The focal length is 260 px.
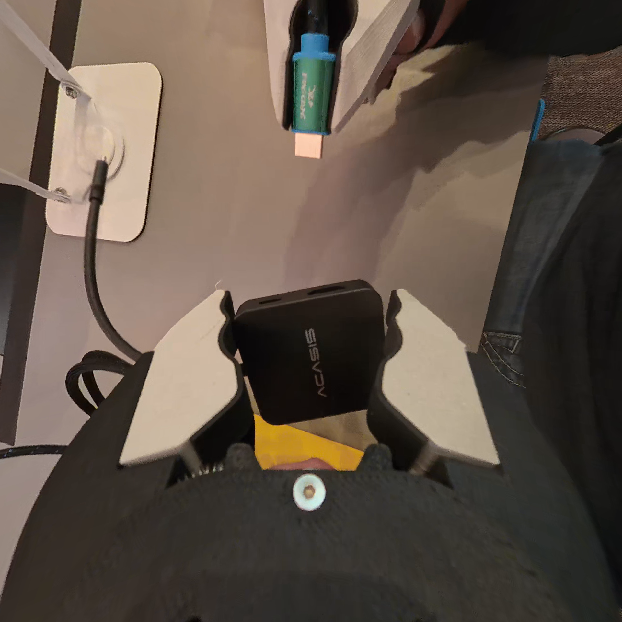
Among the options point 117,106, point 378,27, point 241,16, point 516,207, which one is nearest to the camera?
point 378,27

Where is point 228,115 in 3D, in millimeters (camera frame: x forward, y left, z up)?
(308, 97, 231)

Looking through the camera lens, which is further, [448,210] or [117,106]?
[117,106]

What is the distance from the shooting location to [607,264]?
0.20 metres

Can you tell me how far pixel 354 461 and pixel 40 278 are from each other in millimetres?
493

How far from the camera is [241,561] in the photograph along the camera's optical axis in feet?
0.14

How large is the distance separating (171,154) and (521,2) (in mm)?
366

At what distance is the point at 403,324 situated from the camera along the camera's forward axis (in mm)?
99

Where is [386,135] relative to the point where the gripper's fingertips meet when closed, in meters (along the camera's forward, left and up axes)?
(0.125, -0.077, 0.170)

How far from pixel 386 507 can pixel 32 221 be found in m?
0.56

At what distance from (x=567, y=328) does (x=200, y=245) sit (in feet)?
1.23

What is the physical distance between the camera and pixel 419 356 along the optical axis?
8.4 cm

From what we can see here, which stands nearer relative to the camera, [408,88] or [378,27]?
[378,27]

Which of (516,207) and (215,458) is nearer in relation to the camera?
(215,458)

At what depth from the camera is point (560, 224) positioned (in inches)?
10.02

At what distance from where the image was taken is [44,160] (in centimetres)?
37.4

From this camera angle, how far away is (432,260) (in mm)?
259

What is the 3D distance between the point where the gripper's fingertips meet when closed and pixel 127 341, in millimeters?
318

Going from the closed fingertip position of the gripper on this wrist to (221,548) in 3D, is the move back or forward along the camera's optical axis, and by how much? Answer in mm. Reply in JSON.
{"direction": "back", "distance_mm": 101}

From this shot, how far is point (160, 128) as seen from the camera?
0.33 metres

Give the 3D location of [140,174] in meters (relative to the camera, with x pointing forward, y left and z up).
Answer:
(0.333, 0.218, 0.174)

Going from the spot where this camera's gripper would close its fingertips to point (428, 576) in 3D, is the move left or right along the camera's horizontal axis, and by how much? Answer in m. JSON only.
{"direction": "right", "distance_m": 0.018}

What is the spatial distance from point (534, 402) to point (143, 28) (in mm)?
617

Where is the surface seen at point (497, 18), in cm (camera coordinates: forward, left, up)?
(22.9, -16.3, 25.7)

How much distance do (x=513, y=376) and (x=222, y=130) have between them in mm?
413

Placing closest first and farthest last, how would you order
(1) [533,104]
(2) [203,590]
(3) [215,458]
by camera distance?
(2) [203,590] → (3) [215,458] → (1) [533,104]

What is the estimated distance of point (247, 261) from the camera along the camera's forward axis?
0.998 ft
